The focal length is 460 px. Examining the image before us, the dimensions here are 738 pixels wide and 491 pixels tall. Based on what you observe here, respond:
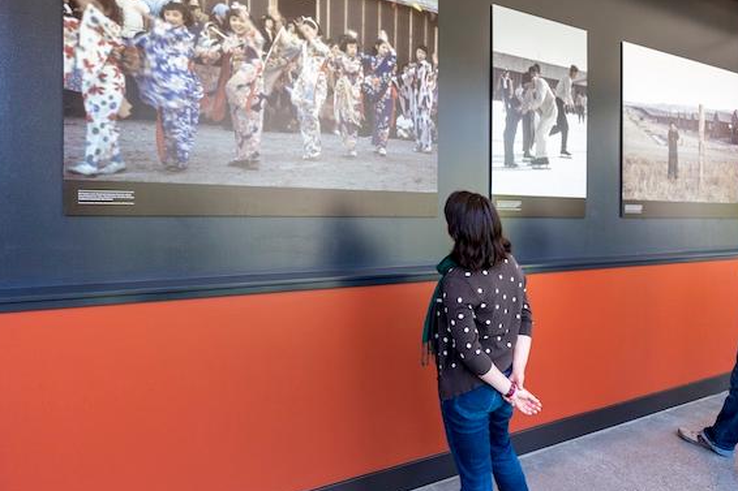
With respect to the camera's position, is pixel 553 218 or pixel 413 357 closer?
pixel 413 357

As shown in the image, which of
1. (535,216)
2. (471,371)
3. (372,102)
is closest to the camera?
(471,371)

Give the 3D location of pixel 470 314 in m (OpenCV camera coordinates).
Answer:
(0.35, 0.23, 1.54)

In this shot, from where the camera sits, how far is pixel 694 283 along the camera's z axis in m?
3.30

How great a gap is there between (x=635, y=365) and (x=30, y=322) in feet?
11.1

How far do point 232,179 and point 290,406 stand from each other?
1.06 metres

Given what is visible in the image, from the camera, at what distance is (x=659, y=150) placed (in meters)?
3.27

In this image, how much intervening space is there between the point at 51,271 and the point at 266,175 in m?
0.89

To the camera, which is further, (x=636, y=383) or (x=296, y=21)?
(x=636, y=383)

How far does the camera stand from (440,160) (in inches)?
99.9

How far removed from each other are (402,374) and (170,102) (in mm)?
1666

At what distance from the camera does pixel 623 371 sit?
3.07m

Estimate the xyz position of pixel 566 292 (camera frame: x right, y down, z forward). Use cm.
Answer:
(124, 29, 280)

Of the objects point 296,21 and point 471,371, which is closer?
point 471,371

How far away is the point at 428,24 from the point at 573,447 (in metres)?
2.67

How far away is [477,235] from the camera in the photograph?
155 cm

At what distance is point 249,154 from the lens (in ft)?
6.95

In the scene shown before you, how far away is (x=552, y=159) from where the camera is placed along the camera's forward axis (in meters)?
2.85

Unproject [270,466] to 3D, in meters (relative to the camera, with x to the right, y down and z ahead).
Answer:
(-0.43, 0.98, 2.13)

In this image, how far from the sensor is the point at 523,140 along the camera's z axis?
2.76 meters

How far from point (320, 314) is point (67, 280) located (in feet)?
3.25

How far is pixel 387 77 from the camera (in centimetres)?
237

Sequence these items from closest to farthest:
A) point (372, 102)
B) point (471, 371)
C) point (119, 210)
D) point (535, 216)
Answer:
1. point (471, 371)
2. point (119, 210)
3. point (372, 102)
4. point (535, 216)
